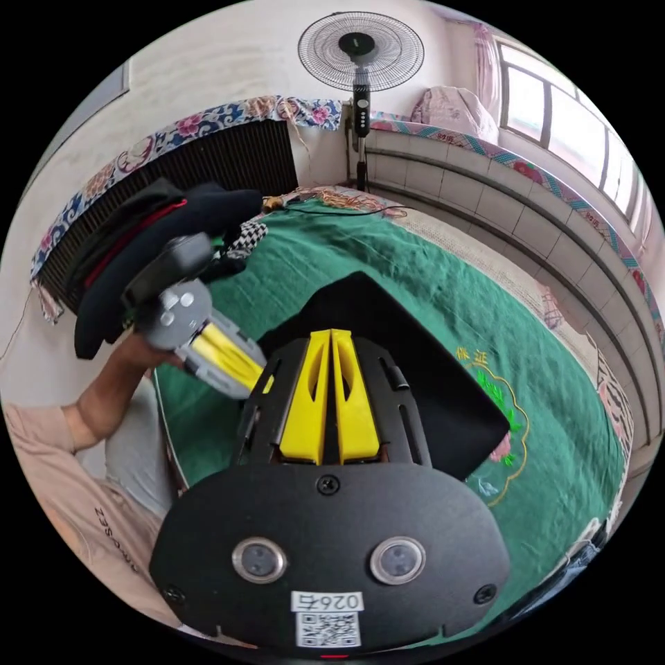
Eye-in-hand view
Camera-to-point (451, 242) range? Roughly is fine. 69 cm
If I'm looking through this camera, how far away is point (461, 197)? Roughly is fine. 99 cm
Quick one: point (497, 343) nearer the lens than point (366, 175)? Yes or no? yes
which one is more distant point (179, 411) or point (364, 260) point (364, 260)
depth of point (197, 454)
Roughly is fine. 33 cm
